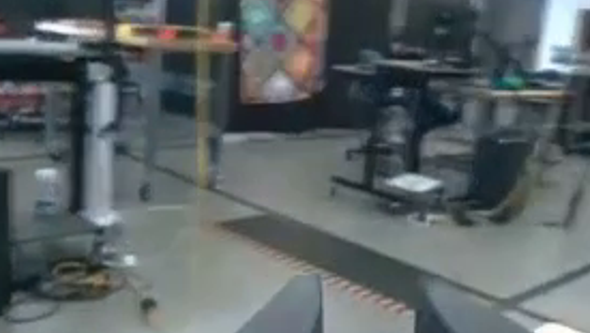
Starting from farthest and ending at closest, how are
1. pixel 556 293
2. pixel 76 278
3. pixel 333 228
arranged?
pixel 333 228
pixel 556 293
pixel 76 278

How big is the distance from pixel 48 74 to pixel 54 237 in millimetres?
750

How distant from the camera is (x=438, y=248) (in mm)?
3851

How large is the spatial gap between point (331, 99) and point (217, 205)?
7.219ft

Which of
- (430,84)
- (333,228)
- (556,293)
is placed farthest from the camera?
(430,84)

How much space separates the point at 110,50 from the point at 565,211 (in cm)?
317.8

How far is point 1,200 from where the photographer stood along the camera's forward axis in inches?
102.18

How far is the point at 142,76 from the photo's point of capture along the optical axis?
482.1cm

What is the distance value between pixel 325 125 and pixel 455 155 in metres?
1.323

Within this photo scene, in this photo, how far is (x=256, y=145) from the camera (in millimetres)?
5883

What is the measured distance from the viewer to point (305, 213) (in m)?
4.268

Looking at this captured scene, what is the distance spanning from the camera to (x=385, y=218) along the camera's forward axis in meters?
4.301

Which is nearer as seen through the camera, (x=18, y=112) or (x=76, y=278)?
(x=76, y=278)

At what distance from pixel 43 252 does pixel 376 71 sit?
2377 mm

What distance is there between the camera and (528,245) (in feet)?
13.161

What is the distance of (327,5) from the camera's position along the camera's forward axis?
5.846 metres

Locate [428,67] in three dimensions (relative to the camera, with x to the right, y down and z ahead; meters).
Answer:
(0.844, -0.623, 4.413)

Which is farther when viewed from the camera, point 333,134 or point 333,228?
point 333,134

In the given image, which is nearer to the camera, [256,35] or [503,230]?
[503,230]

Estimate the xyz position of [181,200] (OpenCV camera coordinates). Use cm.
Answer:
(-70.0, 21.5, 431.0)

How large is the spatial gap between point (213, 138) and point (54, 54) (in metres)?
2.120

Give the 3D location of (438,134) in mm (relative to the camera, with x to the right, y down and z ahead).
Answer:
(1138, -252, 5495)

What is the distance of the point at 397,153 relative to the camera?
5.092 metres
